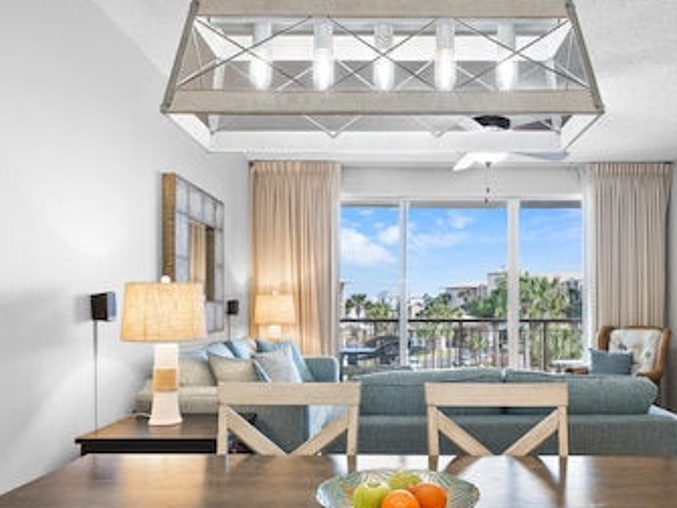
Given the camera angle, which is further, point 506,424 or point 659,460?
point 506,424

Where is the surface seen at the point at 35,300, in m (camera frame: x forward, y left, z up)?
(2.61, 1.18, -0.19)

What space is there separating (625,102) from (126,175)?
3310 mm

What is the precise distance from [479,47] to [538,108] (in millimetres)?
1767

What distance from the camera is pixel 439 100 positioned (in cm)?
157

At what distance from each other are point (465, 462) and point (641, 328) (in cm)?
490

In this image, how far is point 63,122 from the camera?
2890 mm

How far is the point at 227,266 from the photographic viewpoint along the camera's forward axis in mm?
5441

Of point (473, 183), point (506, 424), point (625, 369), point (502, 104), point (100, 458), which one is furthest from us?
point (473, 183)

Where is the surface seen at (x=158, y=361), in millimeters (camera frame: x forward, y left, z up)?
(2896, 798, -490)

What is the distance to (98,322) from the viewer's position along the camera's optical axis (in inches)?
124

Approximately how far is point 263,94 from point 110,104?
2.03 meters

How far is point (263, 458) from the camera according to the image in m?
1.81

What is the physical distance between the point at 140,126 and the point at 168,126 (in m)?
0.45

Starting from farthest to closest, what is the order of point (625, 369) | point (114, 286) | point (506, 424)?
point (625, 369) > point (114, 286) > point (506, 424)

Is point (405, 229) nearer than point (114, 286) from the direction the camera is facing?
No

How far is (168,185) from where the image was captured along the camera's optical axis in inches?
158

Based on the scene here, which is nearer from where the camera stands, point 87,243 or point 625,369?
point 87,243

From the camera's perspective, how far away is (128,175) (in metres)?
3.54

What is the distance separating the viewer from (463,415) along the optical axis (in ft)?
9.44

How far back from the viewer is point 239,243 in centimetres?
594

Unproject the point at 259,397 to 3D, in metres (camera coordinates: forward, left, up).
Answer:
(1.95, 0.24, -0.45)

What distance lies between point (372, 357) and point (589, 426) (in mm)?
3992
